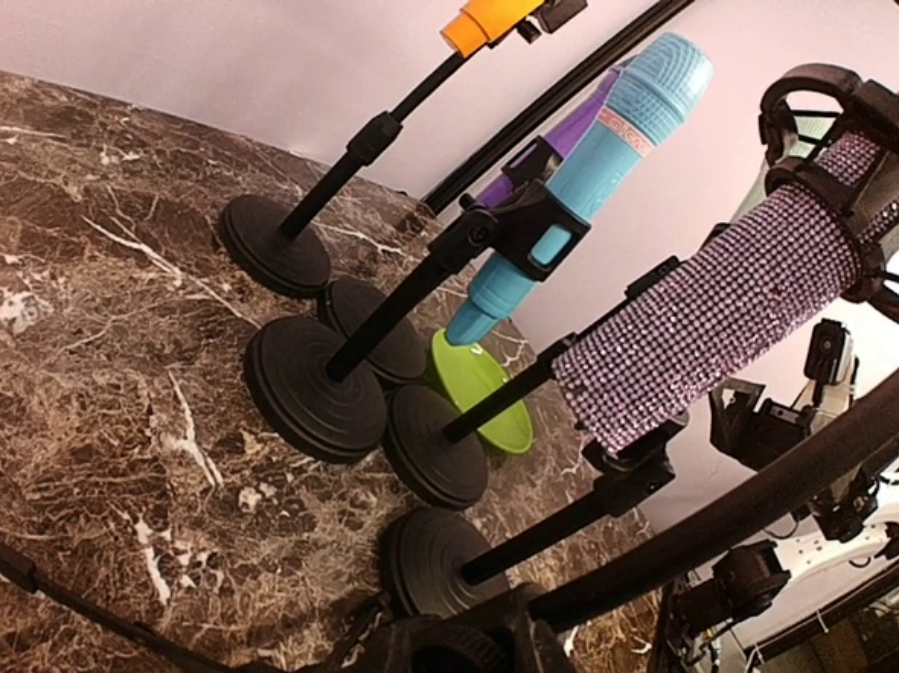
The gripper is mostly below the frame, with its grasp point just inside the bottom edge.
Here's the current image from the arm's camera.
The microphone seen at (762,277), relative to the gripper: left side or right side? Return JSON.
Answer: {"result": "right"}
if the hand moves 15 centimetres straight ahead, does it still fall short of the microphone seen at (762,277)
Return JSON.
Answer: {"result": false}
